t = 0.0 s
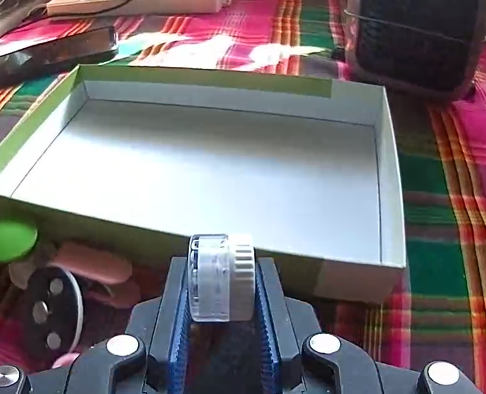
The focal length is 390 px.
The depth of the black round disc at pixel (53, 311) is 6.4 inches.
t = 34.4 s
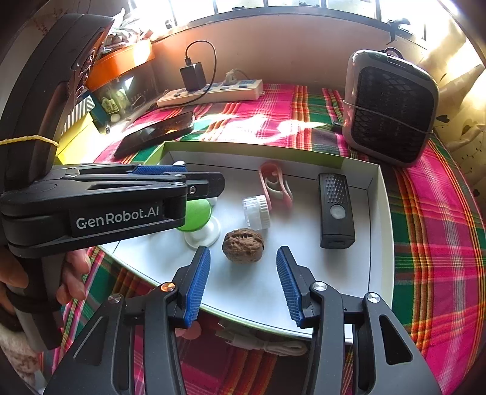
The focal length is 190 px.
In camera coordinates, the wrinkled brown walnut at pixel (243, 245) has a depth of 4.9 inches.
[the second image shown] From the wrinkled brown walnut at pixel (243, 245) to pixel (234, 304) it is 1.8 inches.
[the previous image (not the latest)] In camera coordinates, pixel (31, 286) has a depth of 6.8 inches.
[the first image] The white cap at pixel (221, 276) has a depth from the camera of 4.2 inches.
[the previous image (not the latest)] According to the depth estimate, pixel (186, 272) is 4.3 inches from the camera.
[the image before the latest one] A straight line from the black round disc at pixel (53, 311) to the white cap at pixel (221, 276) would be 4.2 inches long.
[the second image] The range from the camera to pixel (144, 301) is 2.8 inches.
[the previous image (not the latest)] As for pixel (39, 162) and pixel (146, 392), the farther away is pixel (39, 162).
